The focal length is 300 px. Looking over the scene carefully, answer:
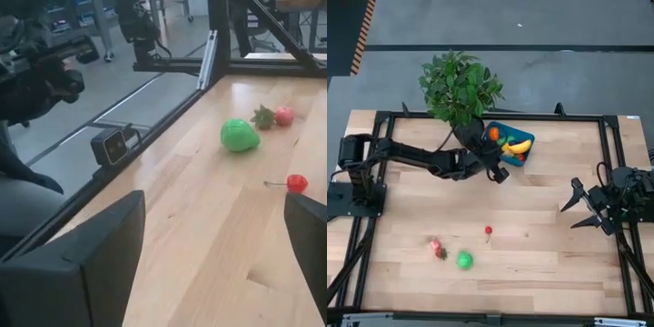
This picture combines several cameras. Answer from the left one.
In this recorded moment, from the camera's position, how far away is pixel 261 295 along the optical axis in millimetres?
256

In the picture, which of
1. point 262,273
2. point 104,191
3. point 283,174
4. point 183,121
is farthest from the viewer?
point 183,121

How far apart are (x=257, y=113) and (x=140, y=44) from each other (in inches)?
19.74

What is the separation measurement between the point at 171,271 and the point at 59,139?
2549 mm

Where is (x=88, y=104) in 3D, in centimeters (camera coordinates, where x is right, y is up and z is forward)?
(-80.8, 64.9, 328.0)

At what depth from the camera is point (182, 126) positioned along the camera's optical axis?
55.9 cm

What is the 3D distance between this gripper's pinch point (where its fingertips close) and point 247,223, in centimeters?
23.9

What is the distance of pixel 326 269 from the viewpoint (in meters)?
0.078

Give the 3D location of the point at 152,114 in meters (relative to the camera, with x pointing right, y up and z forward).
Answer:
(-0.096, 0.440, 2.685)

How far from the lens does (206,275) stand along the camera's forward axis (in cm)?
28.4

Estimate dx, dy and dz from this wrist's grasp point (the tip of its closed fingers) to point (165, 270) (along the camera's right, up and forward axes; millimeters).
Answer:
(-17, -90, 190)

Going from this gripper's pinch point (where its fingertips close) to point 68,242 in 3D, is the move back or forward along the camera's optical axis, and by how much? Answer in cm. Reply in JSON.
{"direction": "back", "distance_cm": 4.1}

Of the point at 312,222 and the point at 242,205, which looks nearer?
the point at 312,222

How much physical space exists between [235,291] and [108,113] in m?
2.804

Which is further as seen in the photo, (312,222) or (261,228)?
(261,228)

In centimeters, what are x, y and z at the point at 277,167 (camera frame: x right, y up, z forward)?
(16.1, -0.6, 40.3)

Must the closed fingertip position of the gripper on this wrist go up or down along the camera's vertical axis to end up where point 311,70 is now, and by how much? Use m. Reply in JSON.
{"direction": "up", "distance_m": 0.231}

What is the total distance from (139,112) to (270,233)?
2555 mm

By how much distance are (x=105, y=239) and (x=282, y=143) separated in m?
0.432

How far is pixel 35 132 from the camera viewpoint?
290.9 centimetres

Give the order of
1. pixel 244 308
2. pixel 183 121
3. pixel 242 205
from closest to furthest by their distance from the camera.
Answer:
pixel 244 308, pixel 242 205, pixel 183 121

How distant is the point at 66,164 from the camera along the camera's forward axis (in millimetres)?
2217

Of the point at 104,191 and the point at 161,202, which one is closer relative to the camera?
the point at 161,202

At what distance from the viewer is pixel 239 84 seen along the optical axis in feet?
2.259

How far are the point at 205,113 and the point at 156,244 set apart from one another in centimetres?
33.2

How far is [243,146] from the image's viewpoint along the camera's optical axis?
434 millimetres

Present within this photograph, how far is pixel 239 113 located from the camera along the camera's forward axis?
561mm
